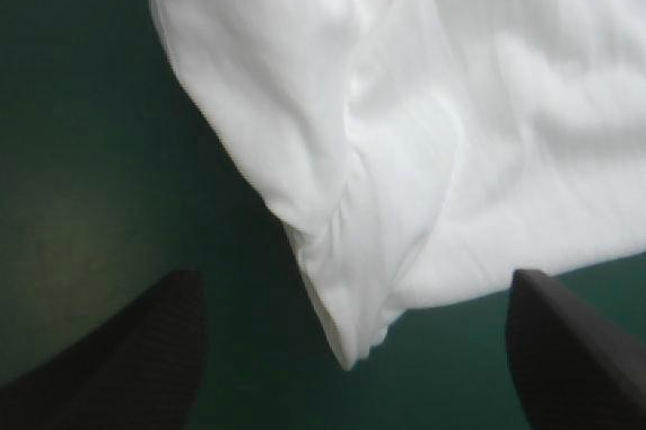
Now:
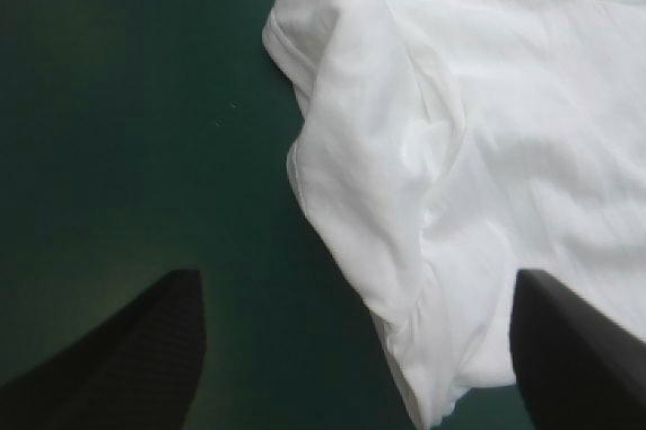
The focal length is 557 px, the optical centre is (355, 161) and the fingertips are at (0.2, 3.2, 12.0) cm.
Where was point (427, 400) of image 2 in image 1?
[351, 330]
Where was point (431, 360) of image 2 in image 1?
[357, 279]
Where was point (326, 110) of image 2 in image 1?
out of view
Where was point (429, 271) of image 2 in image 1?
[357, 161]
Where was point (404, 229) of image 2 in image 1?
[321, 100]
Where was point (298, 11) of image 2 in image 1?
out of view
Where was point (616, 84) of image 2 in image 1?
out of view
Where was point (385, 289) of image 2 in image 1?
[295, 186]
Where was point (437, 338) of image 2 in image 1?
[364, 250]
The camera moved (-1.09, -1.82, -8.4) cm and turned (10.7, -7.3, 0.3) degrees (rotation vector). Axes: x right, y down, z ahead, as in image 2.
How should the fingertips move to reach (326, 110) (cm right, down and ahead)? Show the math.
Match in image 1: out of view, so can't triangulate
Depth by eye ≈ 26.0 cm
Right of the camera = (x - centre x) * depth / focal length = (326 - 355) * 26.0 / 557 = -1.4 cm
Down from the camera = (y - centre y) * depth / focal length = (110 - 161) * 26.0 / 557 = -2.4 cm
Offset = (right, down, depth) - fingertips = (-1.4, -2.4, 26.0) - (0.2, 3.2, 12.0) = (-1.6, -5.6, 14.0) cm
Is that point where the fingertips would close? no
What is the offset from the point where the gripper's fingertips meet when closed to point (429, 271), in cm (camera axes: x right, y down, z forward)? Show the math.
Match in image 1: (357, 161)
Lens distortion: small
With the camera's turn undone = (357, 161) rotated by (-10.7, 7.3, -0.3) degrees = (430, 267)
Disparity in y = 267 - 271 = -4 px, too small to triangulate
Depth by eye ≈ 26.4 cm
Right of the camera = (x - centre x) * depth / focal length = (429 - 355) * 26.4 / 557 = 3.5 cm
Down from the camera = (y - centre y) * depth / focal length = (271 - 161) * 26.4 / 557 = 5.2 cm
Offset = (right, down, depth) - fingertips = (3.5, 5.2, 26.4) - (0.2, 3.2, 12.0) = (3.3, 2.0, 14.4) cm
Is that point where the fingertips would close? no
